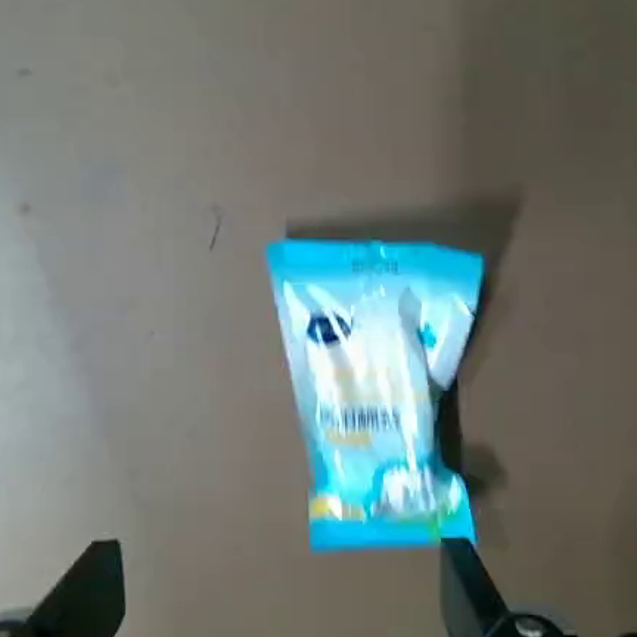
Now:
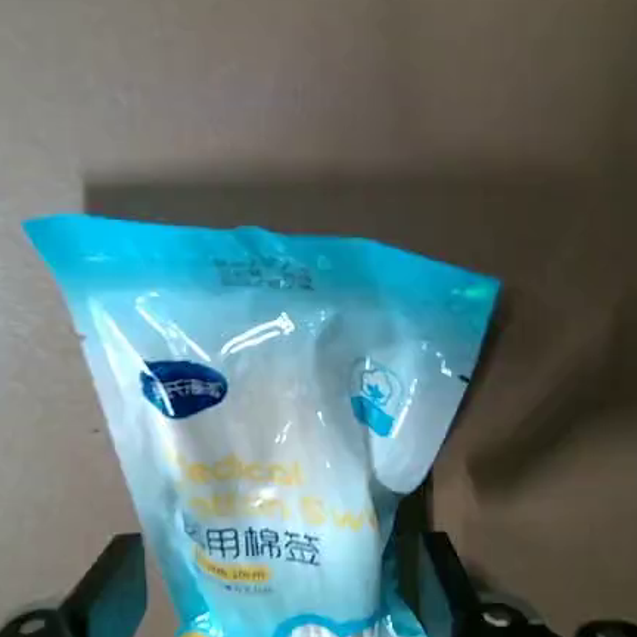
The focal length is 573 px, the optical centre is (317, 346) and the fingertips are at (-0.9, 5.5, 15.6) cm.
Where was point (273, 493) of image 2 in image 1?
[373, 387]
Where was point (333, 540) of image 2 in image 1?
[407, 412]
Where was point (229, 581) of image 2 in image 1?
[347, 444]
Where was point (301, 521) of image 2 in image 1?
[389, 402]
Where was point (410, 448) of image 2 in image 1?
[446, 356]
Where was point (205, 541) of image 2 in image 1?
[335, 421]
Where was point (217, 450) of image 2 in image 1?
[344, 366]
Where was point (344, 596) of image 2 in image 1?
[414, 448]
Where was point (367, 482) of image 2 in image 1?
[425, 377]
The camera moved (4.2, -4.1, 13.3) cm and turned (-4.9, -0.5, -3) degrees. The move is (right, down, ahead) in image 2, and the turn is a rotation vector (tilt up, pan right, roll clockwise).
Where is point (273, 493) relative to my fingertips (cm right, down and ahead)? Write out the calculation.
In image 1: (373, 387)
Lens distortion: small
With the camera's turn undone = (373, 387) rotated by (4.9, 0.5, 3) degrees = (377, 341)
Shift in y = 341 - 493 = -152 px
Pixels from centre = 341 - 346 = -5 px
Depth = (focal length · move down - pixels from centre · move ahead) / shift = (573 · (-4.1) - (-5) · 13.3) / (-152) = (-2349.3 - (-66.5)) / (-152) = -2282.8 / (-152) = 15.0 cm
Right of the camera = (x - centre x) · depth / focal length = (273 - 317) · 15.0 / 573 = -1.2 cm
Down from the camera = (y - centre y) · depth / focal length = (493 - 346) · 15.0 / 573 = 3.8 cm
Offset = (right, down, depth) - fingertips = (-1.2, 3.8, 15.0) - (-0.9, 5.5, 15.6) = (-0.3, -1.7, -0.6) cm
Would closing now pinch that exact spot? maybe
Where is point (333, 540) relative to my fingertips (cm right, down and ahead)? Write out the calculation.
In image 1: (407, 412)
Lens distortion: small
With the camera's turn undone = (407, 412) rotated by (4.9, 0.5, 3) degrees = (409, 368)
Shift in y = 368 - 540 = -172 px
Pixels from centre = 368 - 346 = 22 px
Depth = (focal length · move down - pixels from centre · move ahead) / shift = (573 · (-4.1) - 22 · 13.3) / (-172) = (-2349.3 - 292.6) / (-172) = -2641.9 / (-172) = 15.4 cm
Right of the camera = (x - centre x) · depth / focal length = (333 - 317) · 15.4 / 573 = 0.4 cm
Down from the camera = (y - centre y) · depth / focal length = (540 - 346) · 15.4 / 573 = 5.2 cm
Offset = (right, down, depth) - fingertips = (0.4, 5.2, 15.4) - (-0.9, 5.5, 15.6) = (1.3, -0.3, -0.2) cm
Would closing now pinch that exact spot? yes
